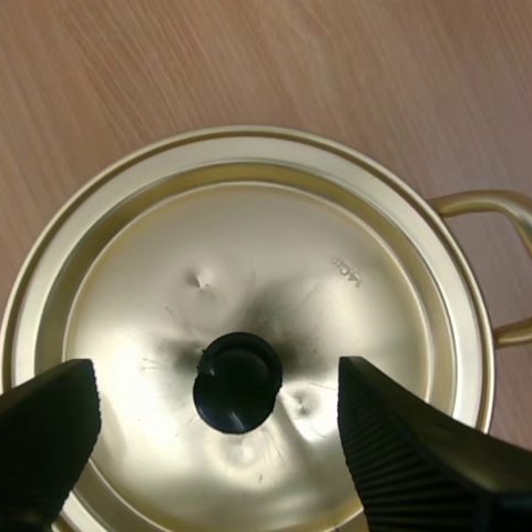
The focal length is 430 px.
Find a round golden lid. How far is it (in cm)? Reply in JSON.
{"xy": [269, 235], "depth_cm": 15.5}
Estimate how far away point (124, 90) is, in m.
0.216
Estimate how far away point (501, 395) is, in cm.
21.8
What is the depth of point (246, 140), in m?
0.150
